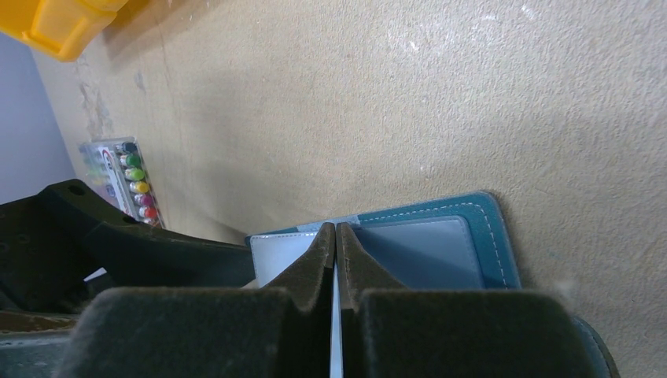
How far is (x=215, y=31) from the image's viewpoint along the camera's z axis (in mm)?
171

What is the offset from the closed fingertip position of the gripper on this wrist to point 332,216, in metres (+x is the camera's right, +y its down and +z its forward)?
(-0.002, -0.005, 0.009)

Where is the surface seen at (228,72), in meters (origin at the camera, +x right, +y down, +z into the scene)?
(-0.057, -0.063, 0.175)

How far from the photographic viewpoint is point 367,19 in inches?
4.50

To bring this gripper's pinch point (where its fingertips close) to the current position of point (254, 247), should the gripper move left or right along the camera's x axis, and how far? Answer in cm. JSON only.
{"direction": "left", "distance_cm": 4.2}

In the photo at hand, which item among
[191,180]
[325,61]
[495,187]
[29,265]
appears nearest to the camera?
[495,187]

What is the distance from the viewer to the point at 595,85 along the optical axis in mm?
81

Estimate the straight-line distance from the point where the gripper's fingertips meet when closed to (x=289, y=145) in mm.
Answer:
46

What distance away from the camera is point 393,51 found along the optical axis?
112 mm

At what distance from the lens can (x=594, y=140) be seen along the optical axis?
8.4cm

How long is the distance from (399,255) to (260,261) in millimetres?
79

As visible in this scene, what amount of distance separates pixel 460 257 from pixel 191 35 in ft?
0.587

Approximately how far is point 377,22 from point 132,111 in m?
0.247

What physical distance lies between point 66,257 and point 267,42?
0.148 metres

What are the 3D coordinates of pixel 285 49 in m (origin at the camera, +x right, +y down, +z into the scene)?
(-0.023, -0.061, 0.144)

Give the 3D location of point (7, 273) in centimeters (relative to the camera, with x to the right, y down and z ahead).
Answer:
(-14.4, 3.4, 14.7)

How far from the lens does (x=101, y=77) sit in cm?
30.1

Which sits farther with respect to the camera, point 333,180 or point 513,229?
point 333,180

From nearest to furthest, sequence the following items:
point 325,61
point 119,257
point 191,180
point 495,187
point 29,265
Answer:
point 495,187 < point 325,61 < point 29,265 < point 119,257 < point 191,180

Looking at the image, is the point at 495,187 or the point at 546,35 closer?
the point at 546,35

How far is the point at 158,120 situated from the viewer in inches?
9.83

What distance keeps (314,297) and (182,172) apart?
217 mm

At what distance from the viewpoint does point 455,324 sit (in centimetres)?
3.2

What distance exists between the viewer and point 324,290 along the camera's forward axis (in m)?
0.077

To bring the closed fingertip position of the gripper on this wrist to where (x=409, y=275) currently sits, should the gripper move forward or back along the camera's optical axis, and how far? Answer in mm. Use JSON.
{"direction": "back", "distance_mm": 20}

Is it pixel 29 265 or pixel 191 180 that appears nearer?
pixel 29 265

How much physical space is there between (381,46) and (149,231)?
149 millimetres
